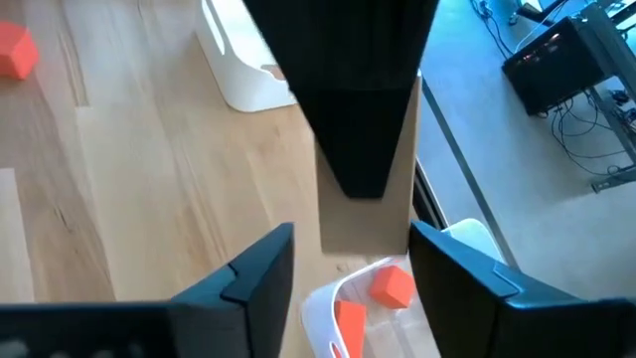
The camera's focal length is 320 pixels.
How far must the end effector move forward until its tips are level with the white plastic bin located at (469, 230) in m? Digits only.
0.208
Relative to where the hand is now, is the white plastic bin located at (469, 230) left or right?
right
How far do the arm's fingertips sit from the small pale wooden block located at (363, 224) in m? Digits only.
0.011
